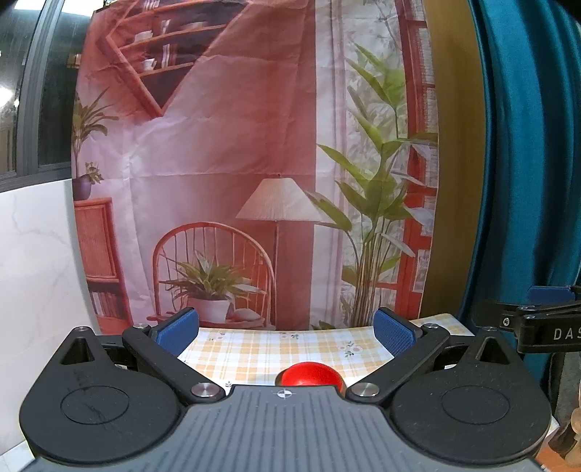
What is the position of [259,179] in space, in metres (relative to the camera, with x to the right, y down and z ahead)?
(-0.071, -0.188, 0.758)

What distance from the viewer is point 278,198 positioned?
30.44 inches

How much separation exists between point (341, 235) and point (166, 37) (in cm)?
86.5

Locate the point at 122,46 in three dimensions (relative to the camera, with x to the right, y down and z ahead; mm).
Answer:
(-567, -691, 622)

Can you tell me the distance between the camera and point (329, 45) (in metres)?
0.642

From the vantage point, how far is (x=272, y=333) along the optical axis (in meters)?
0.788

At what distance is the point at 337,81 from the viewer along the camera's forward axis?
0.676m

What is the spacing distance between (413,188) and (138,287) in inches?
38.67

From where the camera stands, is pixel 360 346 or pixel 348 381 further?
pixel 360 346

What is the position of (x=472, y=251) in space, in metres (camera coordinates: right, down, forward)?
(0.732, 0.025, 0.870)

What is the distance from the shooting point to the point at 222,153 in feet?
2.424

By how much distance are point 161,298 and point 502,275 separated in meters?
1.075

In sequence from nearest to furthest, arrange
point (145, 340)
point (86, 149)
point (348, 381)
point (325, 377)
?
point (145, 340)
point (325, 377)
point (348, 381)
point (86, 149)

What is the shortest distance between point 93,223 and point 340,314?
930 millimetres

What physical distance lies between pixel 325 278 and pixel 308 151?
390mm

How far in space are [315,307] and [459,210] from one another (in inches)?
24.75

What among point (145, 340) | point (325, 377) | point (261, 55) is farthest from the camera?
point (261, 55)

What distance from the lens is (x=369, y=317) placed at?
0.879 metres

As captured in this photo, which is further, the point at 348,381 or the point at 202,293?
the point at 202,293

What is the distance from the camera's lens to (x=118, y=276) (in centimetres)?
84.9

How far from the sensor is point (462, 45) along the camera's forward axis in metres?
0.646

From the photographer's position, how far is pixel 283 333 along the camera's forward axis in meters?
0.790

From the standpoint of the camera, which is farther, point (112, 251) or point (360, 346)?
point (112, 251)
